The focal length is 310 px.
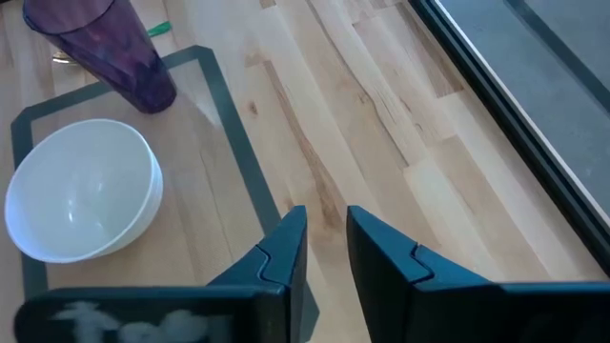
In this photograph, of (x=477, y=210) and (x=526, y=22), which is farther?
(x=526, y=22)

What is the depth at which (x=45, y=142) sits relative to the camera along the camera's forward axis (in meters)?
0.325

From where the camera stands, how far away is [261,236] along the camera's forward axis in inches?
13.80

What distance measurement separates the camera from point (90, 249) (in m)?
0.329

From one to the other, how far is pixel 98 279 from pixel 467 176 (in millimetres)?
436

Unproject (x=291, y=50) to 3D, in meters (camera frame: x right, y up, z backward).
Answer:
(-0.018, 0.172, -0.443)

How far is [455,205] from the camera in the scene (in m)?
0.350

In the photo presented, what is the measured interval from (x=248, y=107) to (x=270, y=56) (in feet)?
0.285

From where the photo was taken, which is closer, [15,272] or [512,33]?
[15,272]

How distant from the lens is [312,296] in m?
0.324

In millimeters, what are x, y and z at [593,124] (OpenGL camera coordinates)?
(1227, 193, -1300)

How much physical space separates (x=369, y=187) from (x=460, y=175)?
4.26 inches

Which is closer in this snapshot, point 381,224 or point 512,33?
point 381,224

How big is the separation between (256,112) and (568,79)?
162.4 centimetres

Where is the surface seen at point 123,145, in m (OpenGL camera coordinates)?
(-0.199, 0.027, -0.341)

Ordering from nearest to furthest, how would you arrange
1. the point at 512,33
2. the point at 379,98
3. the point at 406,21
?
the point at 379,98
the point at 406,21
the point at 512,33

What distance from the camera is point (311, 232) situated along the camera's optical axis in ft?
1.145

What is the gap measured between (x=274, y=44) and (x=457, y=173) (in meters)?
0.303

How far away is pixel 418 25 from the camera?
0.446 m

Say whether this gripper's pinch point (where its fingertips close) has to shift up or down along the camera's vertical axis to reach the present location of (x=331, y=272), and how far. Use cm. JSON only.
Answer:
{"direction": "down", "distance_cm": 9.2}

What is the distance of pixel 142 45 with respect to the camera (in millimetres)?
335

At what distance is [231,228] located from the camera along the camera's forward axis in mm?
356

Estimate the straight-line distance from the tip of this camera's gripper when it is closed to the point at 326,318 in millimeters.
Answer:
247

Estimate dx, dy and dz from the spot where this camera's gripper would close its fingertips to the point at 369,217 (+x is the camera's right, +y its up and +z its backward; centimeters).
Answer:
(0.9, 0.4, 1.6)

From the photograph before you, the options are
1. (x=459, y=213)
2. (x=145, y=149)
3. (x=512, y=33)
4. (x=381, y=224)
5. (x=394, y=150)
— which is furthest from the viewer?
(x=512, y=33)

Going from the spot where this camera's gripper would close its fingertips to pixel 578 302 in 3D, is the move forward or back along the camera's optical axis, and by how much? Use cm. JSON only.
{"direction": "back", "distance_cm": 7.5}

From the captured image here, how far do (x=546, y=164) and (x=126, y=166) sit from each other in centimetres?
48.1
